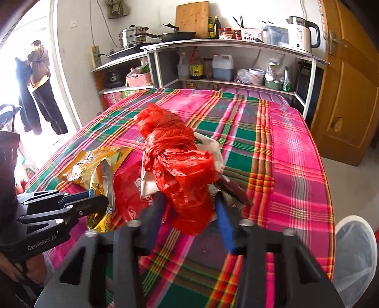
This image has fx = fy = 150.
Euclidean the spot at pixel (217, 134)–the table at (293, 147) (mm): 144
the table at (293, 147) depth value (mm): 209
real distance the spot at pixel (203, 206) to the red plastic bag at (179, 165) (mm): 36
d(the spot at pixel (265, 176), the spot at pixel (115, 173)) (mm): 215
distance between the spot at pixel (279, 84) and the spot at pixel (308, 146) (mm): 929
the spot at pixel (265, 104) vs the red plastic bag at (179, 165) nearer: red plastic bag at (179, 165)
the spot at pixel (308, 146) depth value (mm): 209
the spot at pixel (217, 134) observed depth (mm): 254
